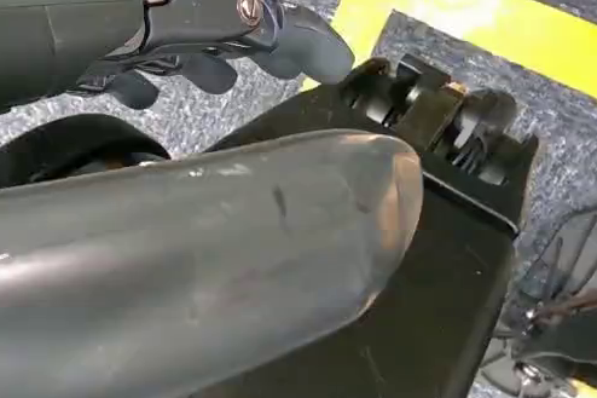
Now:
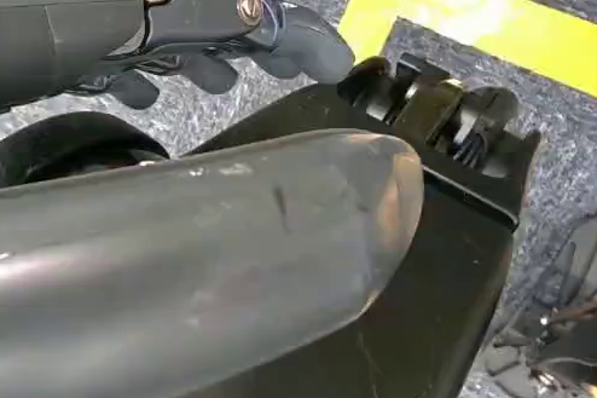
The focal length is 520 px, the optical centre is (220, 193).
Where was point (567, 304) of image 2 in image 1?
[553, 298]
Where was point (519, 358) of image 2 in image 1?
[504, 350]
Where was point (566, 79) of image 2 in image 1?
[558, 76]
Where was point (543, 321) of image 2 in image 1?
[529, 314]
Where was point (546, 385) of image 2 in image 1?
[530, 377]
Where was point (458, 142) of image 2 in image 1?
[458, 146]
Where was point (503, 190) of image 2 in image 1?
[503, 197]
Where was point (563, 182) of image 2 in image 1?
[552, 178]
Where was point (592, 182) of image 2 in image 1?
[580, 178]
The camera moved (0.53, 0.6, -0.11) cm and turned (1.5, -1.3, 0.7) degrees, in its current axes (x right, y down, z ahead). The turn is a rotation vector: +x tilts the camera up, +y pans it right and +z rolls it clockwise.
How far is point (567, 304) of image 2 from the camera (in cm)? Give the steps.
Match in image 1: (553, 298)
Lens distortion: small
With the camera's turn undone = (553, 298) rotated by (-1.5, 1.3, -0.7) degrees = (573, 310)
Disparity in x = 573 − 567 = 6 px, too small to triangulate
Estimated depth ≈ 54.1 cm
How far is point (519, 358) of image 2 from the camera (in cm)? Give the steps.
Match in image 1: (504, 350)
Lens distortion: small
With the camera's turn undone = (504, 350) rotated by (-1.5, 1.3, -0.7) degrees = (524, 363)
Disparity in x = 524 − 519 = 5 px, too small to triangulate
Estimated depth ≈ 57.0 cm
